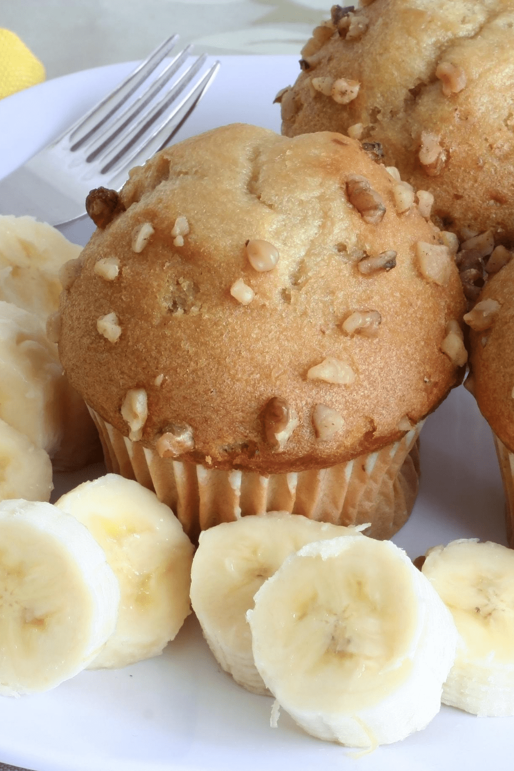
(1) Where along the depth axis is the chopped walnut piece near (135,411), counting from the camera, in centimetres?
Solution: 20.2 centimetres
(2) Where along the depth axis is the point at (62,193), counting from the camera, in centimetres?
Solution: 29.6 centimetres
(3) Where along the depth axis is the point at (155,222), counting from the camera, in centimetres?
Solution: 20.6 centimetres
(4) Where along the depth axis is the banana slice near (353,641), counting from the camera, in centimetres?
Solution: 18.1 centimetres
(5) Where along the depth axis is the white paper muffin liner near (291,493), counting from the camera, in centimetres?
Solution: 21.4 centimetres
